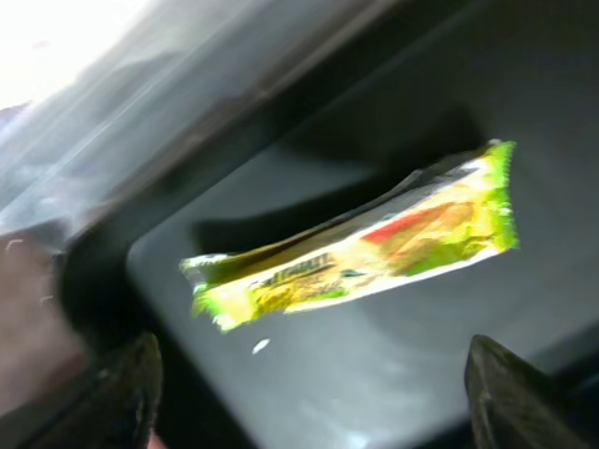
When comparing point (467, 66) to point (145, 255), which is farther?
point (145, 255)

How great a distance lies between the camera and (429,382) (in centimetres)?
18.3

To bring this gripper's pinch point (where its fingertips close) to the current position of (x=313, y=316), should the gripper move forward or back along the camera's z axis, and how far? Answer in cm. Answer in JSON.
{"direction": "forward", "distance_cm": 8.9}

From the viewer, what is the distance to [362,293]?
0.564ft

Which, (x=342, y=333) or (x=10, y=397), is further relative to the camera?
(x=10, y=397)

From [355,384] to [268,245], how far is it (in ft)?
0.251

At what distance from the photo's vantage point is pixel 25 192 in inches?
7.26

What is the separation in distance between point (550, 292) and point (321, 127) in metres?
0.123

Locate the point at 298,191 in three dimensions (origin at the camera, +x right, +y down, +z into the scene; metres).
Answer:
(0.000, -0.014, 0.176)

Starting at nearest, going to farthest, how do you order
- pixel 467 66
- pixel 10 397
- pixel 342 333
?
1. pixel 467 66
2. pixel 342 333
3. pixel 10 397

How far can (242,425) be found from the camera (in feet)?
0.640

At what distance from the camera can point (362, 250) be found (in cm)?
16.8

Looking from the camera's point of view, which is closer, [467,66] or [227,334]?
[467,66]

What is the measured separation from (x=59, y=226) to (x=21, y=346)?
0.066 meters

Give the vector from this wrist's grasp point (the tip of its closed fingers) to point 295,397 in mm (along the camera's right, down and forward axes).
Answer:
(-4, 47, 96)

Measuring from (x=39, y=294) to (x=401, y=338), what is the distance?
6.75 inches

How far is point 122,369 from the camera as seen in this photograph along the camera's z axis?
3.14 inches

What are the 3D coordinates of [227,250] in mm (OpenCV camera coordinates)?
(-32, 12, 183)

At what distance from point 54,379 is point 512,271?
22.3 cm

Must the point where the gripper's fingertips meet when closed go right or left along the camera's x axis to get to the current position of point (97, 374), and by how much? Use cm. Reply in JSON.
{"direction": "left", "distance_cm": 3.9}

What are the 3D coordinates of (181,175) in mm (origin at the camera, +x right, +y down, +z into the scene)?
(-51, -21, 176)

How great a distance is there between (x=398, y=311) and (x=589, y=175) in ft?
0.321

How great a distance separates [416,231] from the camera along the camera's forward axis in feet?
0.539

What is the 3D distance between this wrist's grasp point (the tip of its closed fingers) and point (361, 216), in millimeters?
88

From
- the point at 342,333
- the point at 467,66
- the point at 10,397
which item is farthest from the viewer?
the point at 10,397

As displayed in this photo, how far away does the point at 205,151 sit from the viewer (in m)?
0.173

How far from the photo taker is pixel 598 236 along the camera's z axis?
0.551 feet
